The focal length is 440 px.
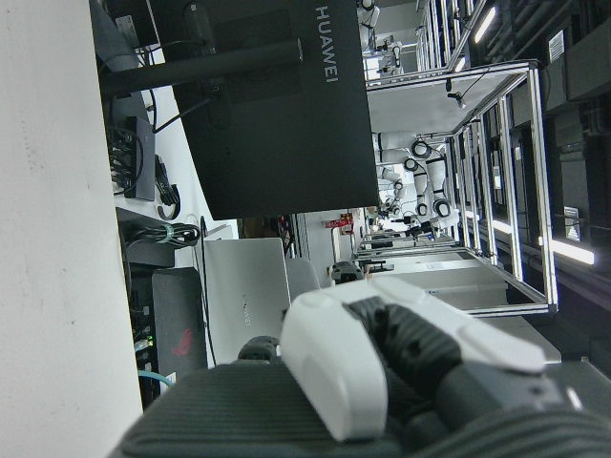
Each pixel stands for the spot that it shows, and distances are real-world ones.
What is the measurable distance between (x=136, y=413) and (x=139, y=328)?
0.16 m

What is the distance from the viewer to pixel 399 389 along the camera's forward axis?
0.09m

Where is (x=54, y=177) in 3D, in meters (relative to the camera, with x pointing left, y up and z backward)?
(0.284, 0.061, -0.499)

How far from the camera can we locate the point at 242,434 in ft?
0.28

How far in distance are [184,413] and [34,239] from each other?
455 millimetres

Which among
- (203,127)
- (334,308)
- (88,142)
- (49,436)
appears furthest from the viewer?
(203,127)

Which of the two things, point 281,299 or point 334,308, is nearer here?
point 334,308

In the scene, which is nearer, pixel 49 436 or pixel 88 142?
pixel 49 436

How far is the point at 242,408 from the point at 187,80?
2.181 feet

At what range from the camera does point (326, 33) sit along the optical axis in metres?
0.68

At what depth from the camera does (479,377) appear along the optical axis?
79mm

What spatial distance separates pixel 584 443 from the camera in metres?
0.06

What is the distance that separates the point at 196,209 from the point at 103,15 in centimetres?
42.7

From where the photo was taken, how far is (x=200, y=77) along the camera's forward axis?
2.221ft

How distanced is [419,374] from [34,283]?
1.568 ft

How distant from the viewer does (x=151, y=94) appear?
859 millimetres

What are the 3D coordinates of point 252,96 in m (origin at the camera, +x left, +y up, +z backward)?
(0.092, 0.231, -0.753)

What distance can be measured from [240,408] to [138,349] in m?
0.71

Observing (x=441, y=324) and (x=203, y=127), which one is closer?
(x=441, y=324)

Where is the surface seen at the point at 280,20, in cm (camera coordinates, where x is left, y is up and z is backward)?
(4.1, 32.8, -68.3)

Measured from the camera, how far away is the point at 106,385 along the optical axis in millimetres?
549

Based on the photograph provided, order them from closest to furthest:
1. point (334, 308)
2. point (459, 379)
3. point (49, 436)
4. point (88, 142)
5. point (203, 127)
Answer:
point (459, 379)
point (334, 308)
point (49, 436)
point (88, 142)
point (203, 127)

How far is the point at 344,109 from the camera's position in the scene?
0.72 metres
